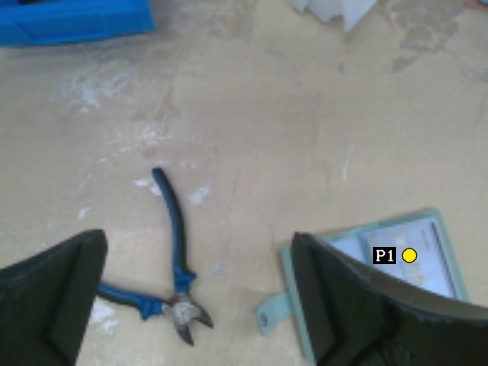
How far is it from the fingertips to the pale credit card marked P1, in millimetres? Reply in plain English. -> Something like 234 millimeters.
